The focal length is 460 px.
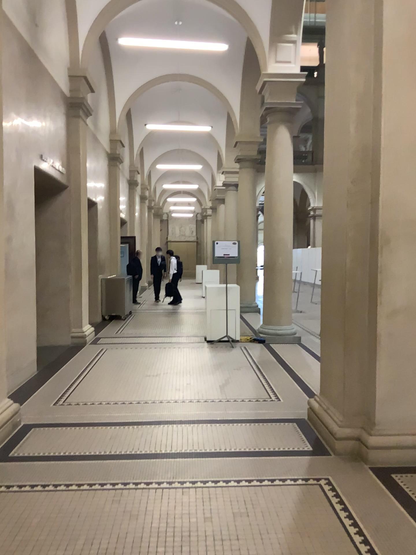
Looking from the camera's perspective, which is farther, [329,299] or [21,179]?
[21,179]

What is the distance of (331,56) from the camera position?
3.71 meters

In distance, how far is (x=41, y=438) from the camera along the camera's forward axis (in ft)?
12.7

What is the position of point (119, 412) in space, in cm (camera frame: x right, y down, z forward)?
(-85, 136, 447)

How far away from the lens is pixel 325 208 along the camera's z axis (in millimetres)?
3785

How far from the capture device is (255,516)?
2750mm

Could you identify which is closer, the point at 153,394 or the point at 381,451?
the point at 381,451

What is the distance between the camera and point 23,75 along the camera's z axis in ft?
14.4

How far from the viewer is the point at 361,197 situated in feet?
11.7

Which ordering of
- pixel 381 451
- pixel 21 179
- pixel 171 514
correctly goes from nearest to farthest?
pixel 171 514, pixel 381 451, pixel 21 179

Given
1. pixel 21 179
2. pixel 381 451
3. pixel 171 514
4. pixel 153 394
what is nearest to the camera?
pixel 171 514

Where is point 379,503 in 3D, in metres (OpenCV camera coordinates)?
(1.08, 1.46, 2.90)

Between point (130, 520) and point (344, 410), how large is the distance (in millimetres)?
1883

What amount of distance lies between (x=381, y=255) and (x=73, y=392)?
11.3 ft

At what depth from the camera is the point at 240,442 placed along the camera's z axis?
12.6 ft

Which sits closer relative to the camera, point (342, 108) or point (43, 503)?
point (43, 503)

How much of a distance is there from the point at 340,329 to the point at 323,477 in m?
1.13

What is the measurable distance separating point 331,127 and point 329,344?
1.74 m

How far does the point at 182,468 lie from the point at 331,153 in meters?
2.67

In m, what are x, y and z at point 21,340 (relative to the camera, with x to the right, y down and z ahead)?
(-1.81, 0.67, 4.50)

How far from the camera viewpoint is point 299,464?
342 cm

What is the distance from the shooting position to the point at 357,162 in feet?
11.9

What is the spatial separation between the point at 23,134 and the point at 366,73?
121 inches
